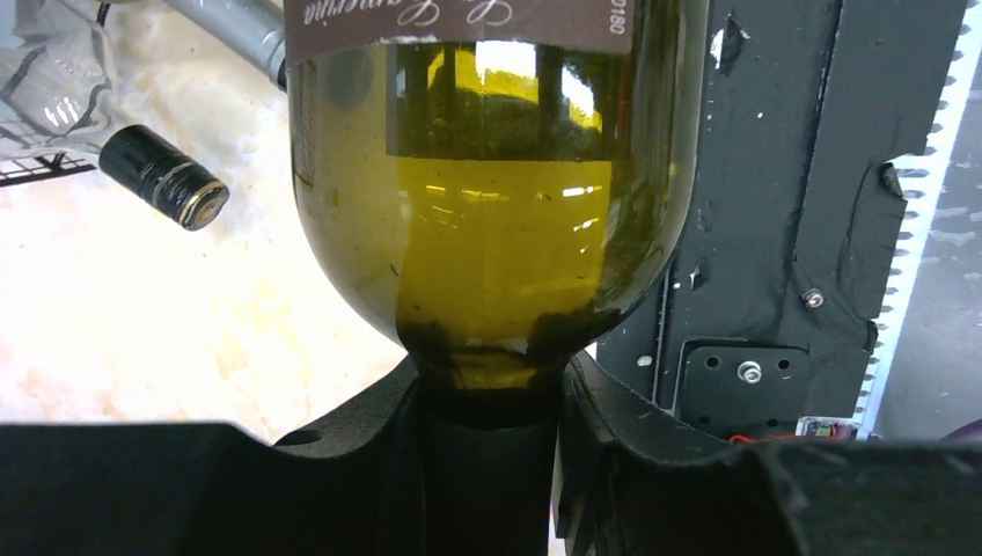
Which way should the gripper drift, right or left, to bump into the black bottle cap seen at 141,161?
left
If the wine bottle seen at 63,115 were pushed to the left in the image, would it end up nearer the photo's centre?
no
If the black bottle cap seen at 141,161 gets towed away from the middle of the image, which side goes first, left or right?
left
